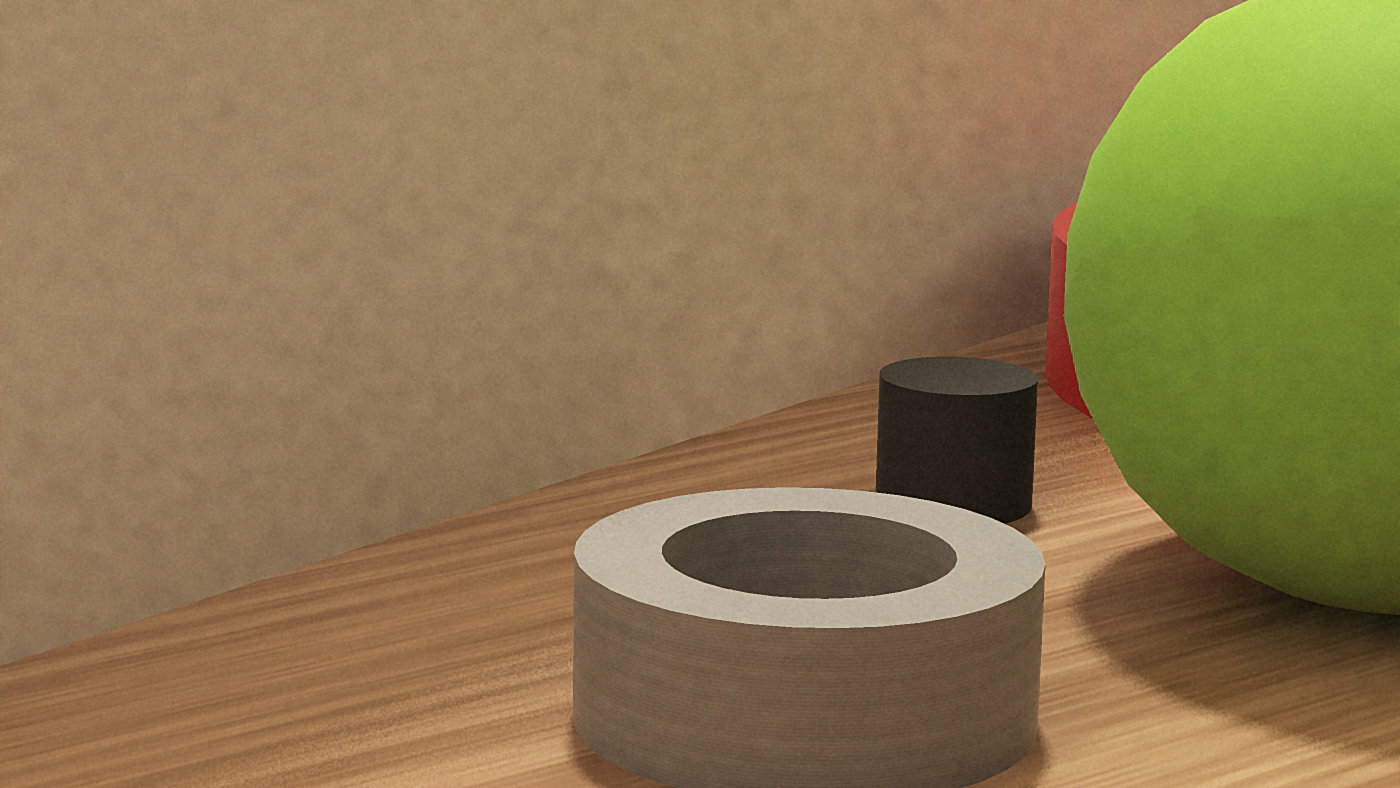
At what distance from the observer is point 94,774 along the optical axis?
12.75 inches

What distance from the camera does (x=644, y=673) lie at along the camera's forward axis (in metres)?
0.323

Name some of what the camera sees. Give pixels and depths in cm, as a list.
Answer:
- cap [958,434]: 41.2 cm

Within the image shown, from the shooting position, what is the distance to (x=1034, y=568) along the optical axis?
0.335 m

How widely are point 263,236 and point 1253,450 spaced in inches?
4.75

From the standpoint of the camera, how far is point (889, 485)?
0.419m

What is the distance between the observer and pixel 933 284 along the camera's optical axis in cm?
50.3

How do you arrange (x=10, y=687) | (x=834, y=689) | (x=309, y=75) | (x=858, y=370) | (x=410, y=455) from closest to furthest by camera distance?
(x=834, y=689) → (x=10, y=687) → (x=309, y=75) → (x=410, y=455) → (x=858, y=370)

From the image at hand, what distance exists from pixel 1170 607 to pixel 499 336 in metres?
0.097

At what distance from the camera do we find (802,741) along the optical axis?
12.49 inches

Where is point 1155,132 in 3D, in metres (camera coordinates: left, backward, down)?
(-0.053, -0.366, -0.031)

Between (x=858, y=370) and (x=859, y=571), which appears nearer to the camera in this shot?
(x=859, y=571)

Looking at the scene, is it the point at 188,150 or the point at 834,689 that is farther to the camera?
the point at 188,150

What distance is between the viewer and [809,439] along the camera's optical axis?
457 mm

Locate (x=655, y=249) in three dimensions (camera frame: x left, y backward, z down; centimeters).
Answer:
(0.6, -44.2, -2.0)

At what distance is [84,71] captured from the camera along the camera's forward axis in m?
0.351

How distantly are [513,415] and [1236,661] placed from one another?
109mm

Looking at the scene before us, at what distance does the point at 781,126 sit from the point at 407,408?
86 millimetres
